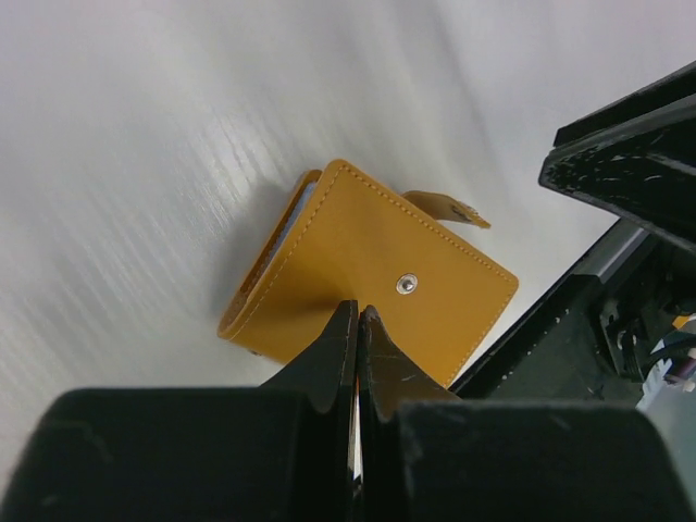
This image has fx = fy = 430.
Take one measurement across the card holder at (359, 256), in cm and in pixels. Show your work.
Real span ≈ 10.0 cm
Opposite edges: (267, 240), (489, 331)
Span in the image = √((489 - 267)² + (331 - 240)²) = 240 px
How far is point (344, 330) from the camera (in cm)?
11.5
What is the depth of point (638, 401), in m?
0.317
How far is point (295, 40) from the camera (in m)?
0.166
